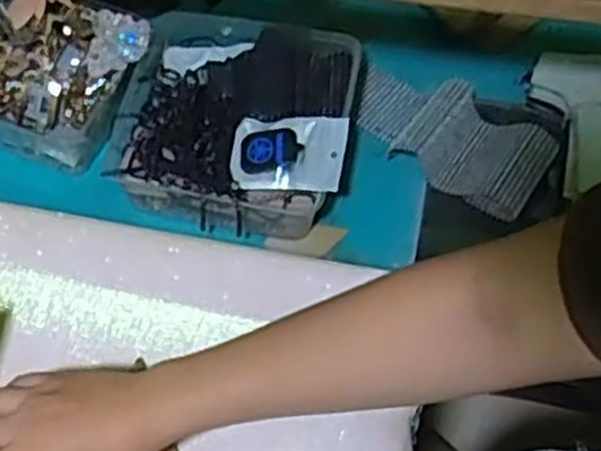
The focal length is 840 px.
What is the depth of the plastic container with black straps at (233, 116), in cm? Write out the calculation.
Edges: (121, 106), (350, 147)
Physical span ≈ 21.2 cm
Span in the image = sqrt((350 - 121)^2 + (147 - 106)^2) = 233 px
Depth = focal length * physical span / span in the image = 840 * 21.2 / 233 = 76.4 cm
